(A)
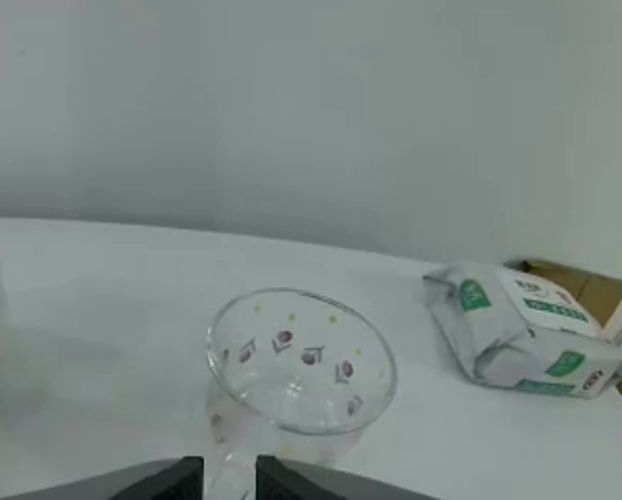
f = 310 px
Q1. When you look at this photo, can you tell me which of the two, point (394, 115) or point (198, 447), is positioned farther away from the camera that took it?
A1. Point (394, 115)

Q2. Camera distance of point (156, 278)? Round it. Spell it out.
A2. Twenty-three centimetres

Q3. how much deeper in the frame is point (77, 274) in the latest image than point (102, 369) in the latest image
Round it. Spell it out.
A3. Seven centimetres

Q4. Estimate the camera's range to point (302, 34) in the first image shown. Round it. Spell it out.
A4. Thirty-eight centimetres

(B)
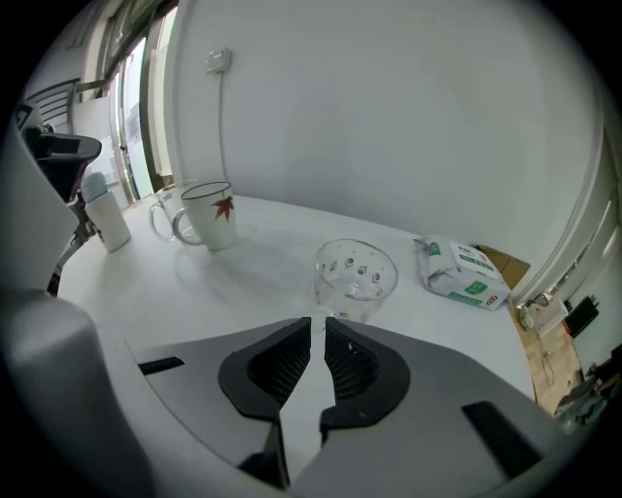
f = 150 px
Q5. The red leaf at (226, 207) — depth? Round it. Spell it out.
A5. Nineteen centimetres

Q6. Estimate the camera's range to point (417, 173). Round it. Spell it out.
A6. Thirty-six centimetres

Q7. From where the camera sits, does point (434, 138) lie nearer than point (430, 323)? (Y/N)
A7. N

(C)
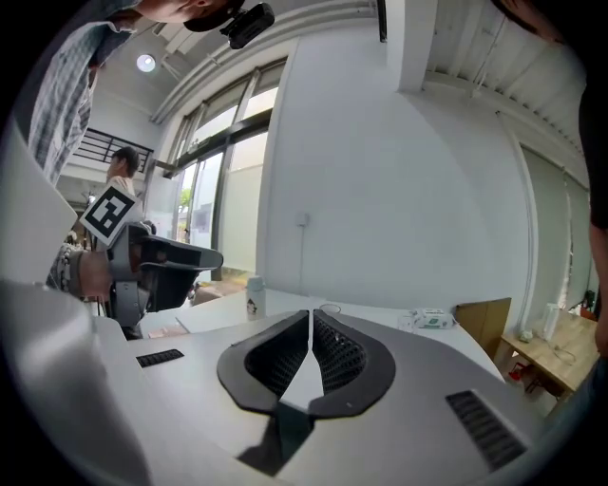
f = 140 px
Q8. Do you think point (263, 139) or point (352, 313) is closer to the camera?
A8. Point (352, 313)

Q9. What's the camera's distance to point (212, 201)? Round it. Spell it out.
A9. One hundred seventy-eight centimetres

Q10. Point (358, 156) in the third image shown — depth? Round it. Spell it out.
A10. Eighty-six centimetres

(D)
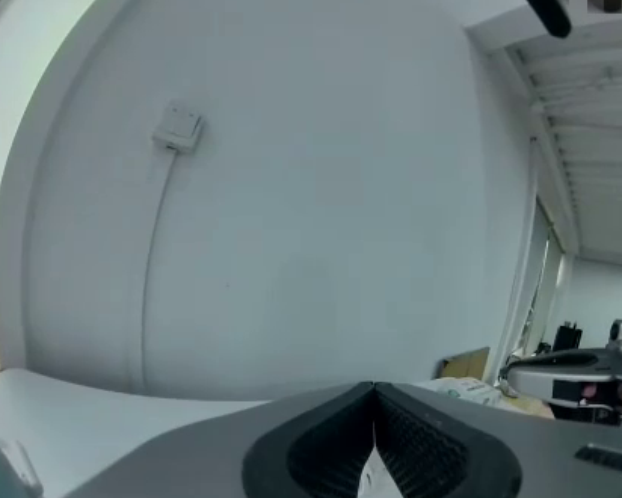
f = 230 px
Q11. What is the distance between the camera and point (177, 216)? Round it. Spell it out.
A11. Forty-six centimetres

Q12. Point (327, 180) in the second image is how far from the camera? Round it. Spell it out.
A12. Forty-five centimetres

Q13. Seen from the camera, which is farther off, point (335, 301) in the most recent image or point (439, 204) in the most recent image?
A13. Point (439, 204) in the most recent image

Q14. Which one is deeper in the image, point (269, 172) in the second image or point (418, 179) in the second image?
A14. Point (269, 172) in the second image

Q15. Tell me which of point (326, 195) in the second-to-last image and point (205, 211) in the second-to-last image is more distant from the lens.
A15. Point (205, 211) in the second-to-last image

